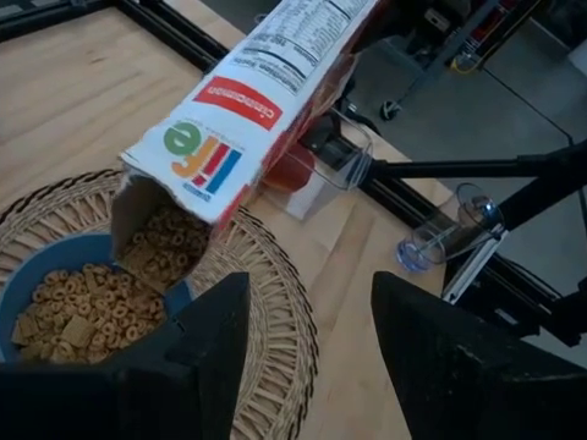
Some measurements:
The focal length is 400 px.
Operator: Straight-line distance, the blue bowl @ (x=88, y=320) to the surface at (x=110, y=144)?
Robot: About 25.1 cm
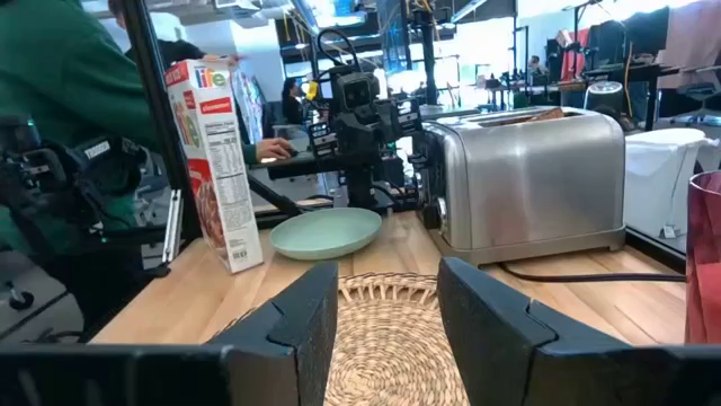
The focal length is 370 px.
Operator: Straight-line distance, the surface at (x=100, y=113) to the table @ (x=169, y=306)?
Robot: About 55.0 cm
